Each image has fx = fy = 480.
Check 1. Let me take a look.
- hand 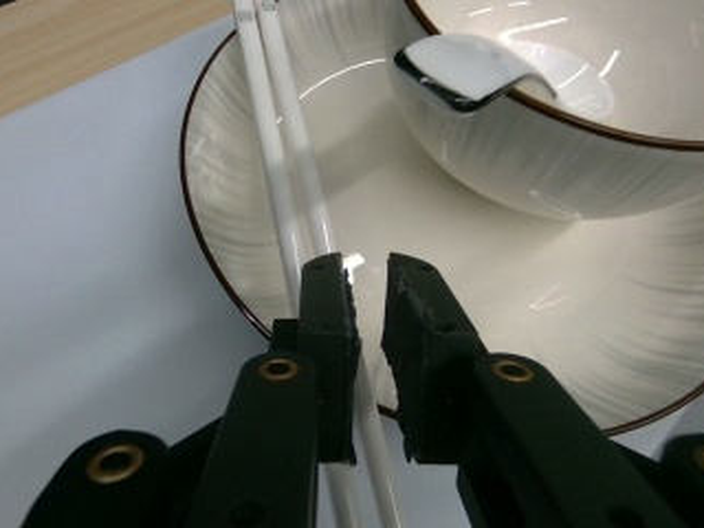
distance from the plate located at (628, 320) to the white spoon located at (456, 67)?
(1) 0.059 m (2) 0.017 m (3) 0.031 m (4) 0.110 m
(4) 0.110 m
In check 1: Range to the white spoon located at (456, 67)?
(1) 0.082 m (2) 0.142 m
(1) 0.082 m
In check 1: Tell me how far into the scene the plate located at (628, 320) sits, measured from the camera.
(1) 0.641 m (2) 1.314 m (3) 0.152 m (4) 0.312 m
(3) 0.152 m
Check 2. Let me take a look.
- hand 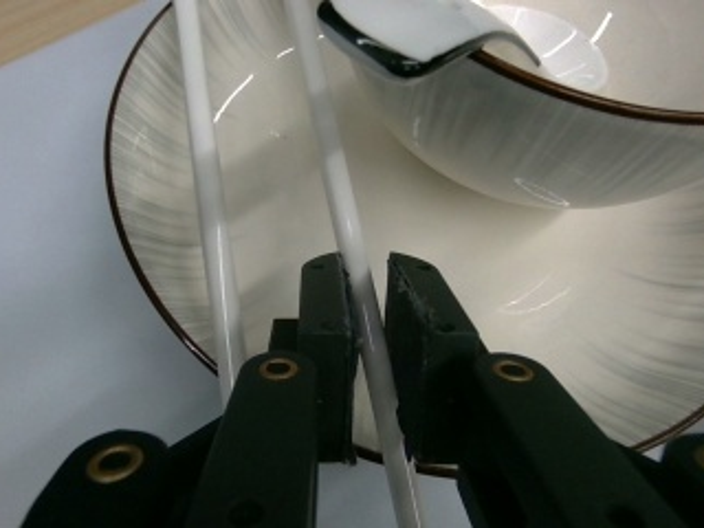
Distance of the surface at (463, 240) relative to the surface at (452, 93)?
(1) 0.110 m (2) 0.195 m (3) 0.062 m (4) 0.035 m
(3) 0.062 m
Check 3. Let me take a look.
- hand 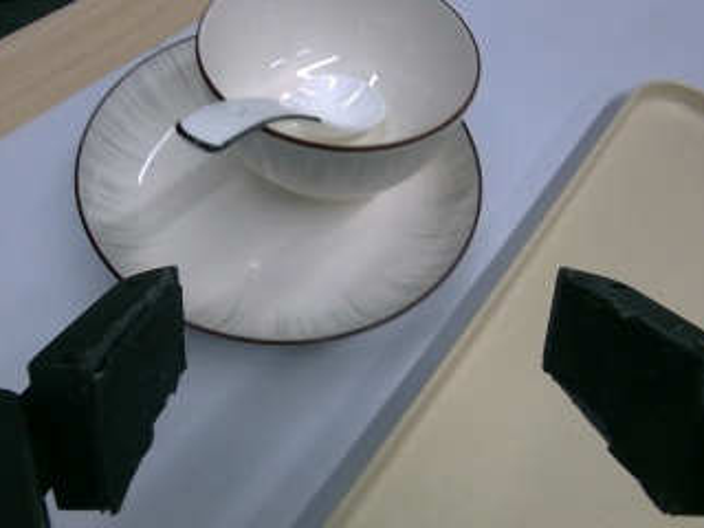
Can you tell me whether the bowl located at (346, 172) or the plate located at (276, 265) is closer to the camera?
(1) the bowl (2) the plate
(1) the bowl
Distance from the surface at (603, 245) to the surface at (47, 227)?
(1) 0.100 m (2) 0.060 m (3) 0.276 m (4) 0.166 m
(3) 0.276 m
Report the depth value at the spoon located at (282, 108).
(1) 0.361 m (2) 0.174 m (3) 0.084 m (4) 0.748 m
(2) 0.174 m
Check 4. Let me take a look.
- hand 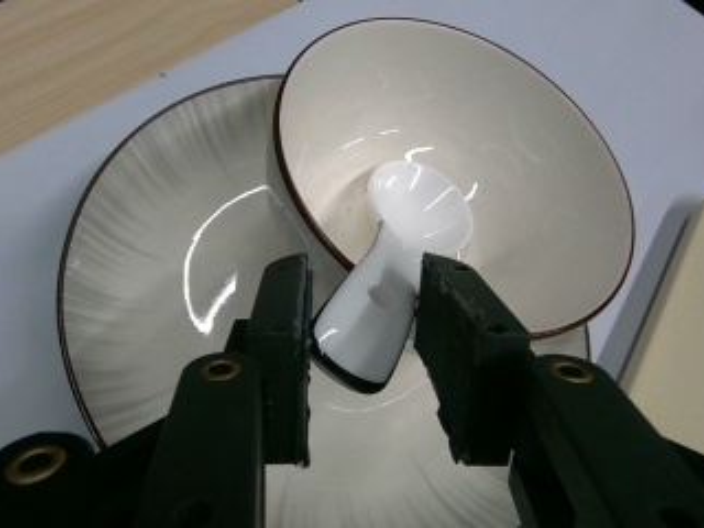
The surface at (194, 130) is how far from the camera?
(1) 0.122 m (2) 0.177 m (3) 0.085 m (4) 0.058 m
(2) 0.177 m
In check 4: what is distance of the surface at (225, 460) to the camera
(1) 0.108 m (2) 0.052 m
(2) 0.052 m
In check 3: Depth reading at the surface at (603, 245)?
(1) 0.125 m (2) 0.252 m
(2) 0.252 m
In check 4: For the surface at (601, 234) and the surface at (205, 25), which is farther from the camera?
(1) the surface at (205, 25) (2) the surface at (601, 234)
(1) the surface at (205, 25)
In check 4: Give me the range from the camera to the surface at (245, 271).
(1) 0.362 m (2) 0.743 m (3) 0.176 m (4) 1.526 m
(3) 0.176 m
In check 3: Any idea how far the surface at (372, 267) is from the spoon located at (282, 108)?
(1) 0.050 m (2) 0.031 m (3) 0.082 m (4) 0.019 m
(3) 0.082 m
